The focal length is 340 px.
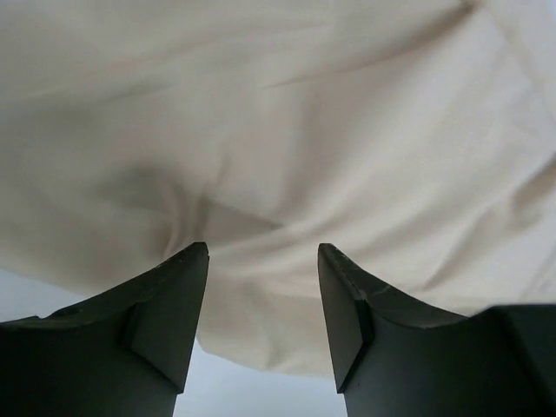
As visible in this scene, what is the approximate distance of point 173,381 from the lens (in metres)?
0.10

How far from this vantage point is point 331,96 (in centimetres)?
16.9

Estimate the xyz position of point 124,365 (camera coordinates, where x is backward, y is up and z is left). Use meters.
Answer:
(-0.068, -0.031, 0.032)

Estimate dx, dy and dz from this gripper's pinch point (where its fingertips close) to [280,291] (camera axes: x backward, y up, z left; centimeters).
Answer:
(-5.6, -3.1, -0.6)

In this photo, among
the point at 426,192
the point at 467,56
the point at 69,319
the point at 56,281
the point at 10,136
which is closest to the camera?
the point at 69,319

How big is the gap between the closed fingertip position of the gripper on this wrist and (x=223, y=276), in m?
0.05

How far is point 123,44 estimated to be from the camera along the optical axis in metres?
0.13

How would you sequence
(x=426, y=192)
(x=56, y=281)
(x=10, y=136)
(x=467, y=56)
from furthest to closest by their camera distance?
(x=426, y=192)
(x=467, y=56)
(x=56, y=281)
(x=10, y=136)

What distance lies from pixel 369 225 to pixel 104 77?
157mm

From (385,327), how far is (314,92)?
130 millimetres

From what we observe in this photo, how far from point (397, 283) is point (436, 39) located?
0.497ft

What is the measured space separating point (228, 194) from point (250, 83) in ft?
0.18

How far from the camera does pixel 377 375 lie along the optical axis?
6.9 cm

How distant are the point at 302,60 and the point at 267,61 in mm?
17

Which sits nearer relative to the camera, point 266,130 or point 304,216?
point 266,130

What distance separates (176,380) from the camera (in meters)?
0.10

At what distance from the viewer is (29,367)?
4.7cm

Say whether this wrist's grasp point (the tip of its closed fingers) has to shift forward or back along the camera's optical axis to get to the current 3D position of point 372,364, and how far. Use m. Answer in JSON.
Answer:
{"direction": "back", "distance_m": 0.078}

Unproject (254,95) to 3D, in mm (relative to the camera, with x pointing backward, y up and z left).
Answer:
(-157, 54, 12)

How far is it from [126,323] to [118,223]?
103 millimetres

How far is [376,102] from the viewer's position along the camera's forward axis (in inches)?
7.00

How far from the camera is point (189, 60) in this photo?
14.3 cm

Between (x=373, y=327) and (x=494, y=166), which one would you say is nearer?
(x=373, y=327)

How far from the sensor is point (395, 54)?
0.17 m

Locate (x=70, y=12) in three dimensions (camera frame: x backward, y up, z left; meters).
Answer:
(-0.125, 0.075, 0.078)

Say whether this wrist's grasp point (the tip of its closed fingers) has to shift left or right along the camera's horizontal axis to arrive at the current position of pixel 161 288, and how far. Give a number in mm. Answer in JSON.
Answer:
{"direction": "left", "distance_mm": 26}
